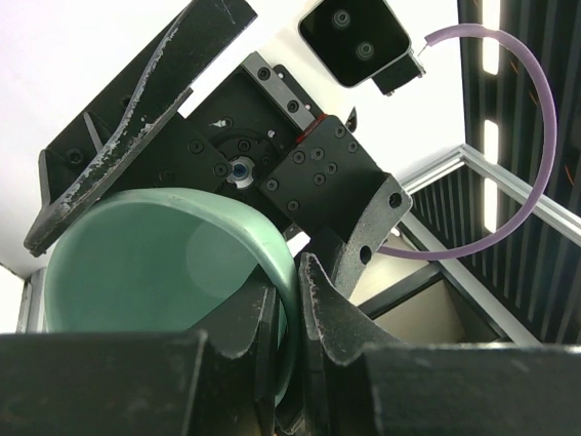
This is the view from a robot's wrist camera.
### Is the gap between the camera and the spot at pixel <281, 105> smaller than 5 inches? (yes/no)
no

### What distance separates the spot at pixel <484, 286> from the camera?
171.8 inches

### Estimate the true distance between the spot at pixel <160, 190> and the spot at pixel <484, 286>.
189.4 inches

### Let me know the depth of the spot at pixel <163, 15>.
22.6 inches

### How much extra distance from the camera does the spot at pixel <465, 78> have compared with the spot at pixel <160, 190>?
103.5 inches

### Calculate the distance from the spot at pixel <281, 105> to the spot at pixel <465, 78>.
117.4 inches

